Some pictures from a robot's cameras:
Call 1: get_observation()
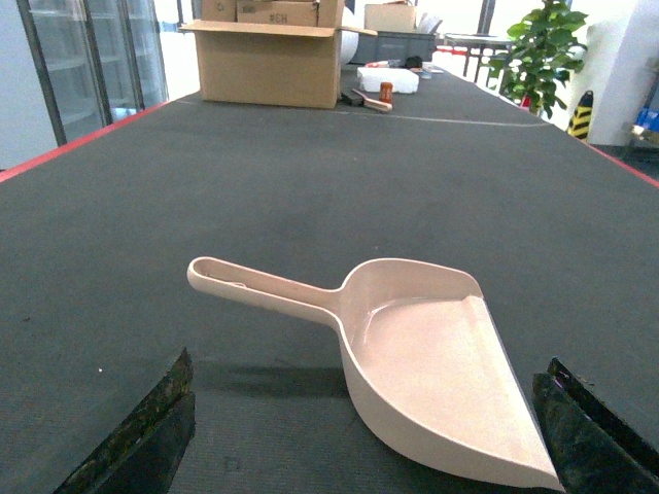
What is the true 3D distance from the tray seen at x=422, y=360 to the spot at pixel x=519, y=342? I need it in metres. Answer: That's roughly 0.107 metres.
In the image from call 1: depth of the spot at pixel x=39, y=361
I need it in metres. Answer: Maybe 0.364 metres.
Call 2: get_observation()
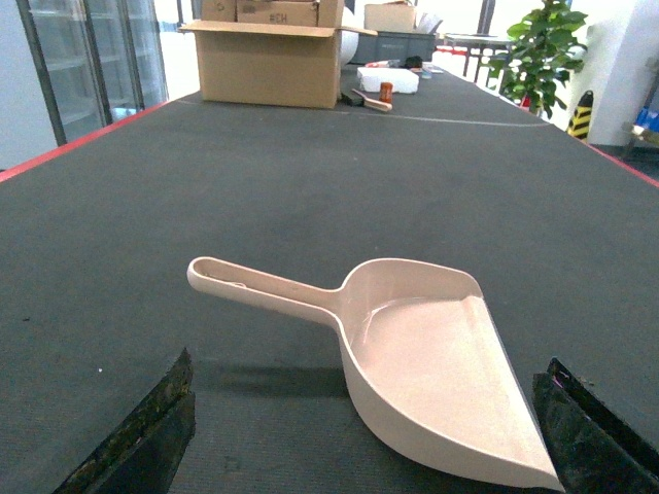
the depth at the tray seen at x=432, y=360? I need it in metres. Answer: Looks like 0.385 metres.
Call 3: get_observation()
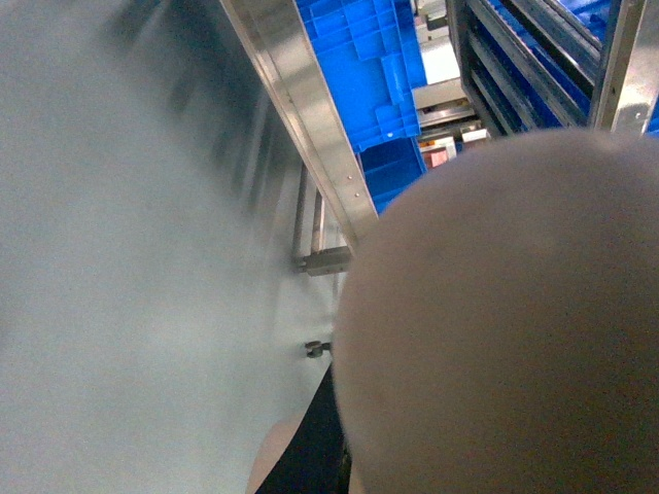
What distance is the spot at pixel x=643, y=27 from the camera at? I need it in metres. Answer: 0.640 metres from the camera.
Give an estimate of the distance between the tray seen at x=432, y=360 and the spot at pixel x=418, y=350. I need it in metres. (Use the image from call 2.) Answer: Close to 0.017 metres.
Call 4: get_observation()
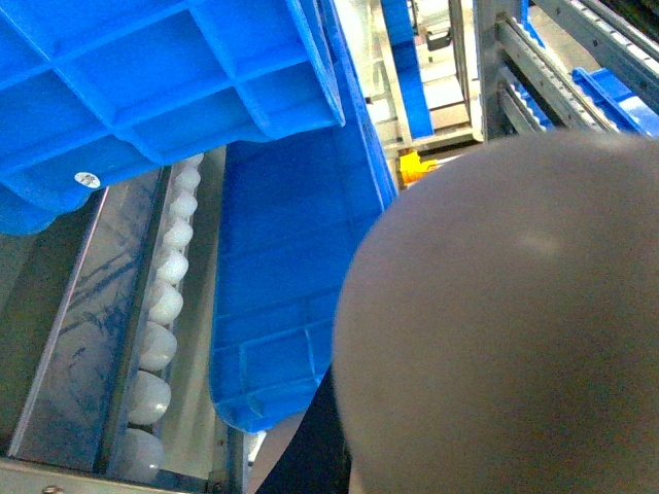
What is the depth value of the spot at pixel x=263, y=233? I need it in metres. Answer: I'd say 0.356 metres.
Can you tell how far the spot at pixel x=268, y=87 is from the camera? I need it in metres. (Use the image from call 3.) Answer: Approximately 0.729 metres.
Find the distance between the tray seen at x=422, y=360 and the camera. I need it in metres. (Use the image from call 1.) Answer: About 0.383 metres from the camera.
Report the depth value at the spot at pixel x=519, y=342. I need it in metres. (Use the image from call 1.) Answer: Maybe 0.412 metres.
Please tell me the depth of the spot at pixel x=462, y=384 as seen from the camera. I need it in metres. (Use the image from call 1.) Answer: Close to 0.359 metres.
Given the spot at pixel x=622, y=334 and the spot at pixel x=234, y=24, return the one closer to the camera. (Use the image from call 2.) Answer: The closer one is the spot at pixel x=622, y=334.
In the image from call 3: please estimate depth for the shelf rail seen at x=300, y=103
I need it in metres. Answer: The shelf rail seen at x=300, y=103 sits about 0.756 metres away.
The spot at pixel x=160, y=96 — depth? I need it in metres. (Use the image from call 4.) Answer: It's 0.138 metres away.
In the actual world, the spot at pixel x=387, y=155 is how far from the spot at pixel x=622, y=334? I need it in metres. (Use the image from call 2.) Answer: Just about 0.689 metres.
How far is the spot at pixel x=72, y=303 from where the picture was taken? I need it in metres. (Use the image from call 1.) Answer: Somewhere near 0.439 metres.
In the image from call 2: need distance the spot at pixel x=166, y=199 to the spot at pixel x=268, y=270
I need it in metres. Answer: roughly 0.300 metres
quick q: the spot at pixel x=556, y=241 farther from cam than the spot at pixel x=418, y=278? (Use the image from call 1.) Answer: yes
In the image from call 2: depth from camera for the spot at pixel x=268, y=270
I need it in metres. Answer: That's 0.519 metres.
